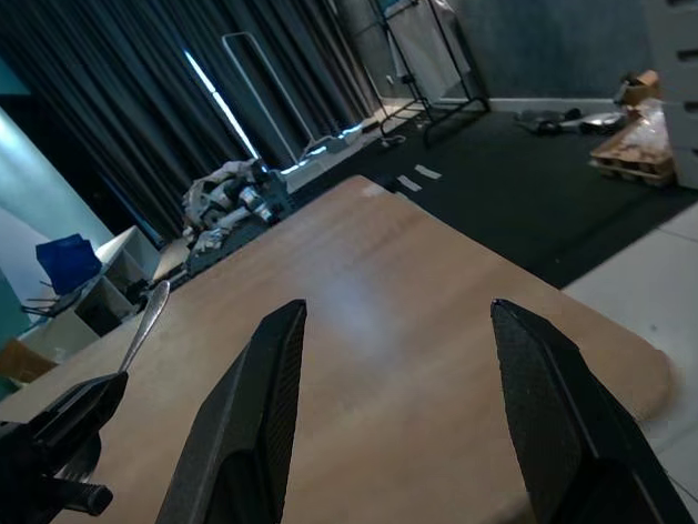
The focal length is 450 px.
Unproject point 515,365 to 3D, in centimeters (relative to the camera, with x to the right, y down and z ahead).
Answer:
(3.4, 2.1, 9.4)

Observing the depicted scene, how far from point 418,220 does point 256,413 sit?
16.72 inches

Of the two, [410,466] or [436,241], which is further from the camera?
[436,241]

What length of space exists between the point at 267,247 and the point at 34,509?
1.541 feet

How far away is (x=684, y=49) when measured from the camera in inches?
39.87

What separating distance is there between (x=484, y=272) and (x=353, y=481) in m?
0.18

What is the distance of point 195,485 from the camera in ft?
0.21

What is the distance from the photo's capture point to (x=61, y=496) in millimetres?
239

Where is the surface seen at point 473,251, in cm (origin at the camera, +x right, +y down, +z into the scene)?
(10.4, -0.9, 38.1)

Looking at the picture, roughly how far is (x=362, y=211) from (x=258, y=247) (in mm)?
201

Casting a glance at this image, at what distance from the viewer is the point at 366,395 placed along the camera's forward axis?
0.971ft

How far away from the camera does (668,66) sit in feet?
3.52

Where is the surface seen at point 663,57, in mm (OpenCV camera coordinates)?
(744, -485, 1073)

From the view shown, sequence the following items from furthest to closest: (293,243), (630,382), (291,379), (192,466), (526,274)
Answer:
(293,243) → (526,274) → (630,382) → (291,379) → (192,466)

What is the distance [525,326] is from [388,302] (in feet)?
0.97

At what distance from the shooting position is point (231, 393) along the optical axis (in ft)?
0.24

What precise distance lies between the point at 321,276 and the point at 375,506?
29.2cm

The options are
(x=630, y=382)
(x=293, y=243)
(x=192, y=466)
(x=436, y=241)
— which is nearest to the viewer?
(x=192, y=466)

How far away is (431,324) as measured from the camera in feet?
1.08

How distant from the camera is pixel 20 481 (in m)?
0.23

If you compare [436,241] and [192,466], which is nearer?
[192,466]

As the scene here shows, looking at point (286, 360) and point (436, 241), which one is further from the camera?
point (436, 241)

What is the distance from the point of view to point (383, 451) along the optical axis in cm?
25.0
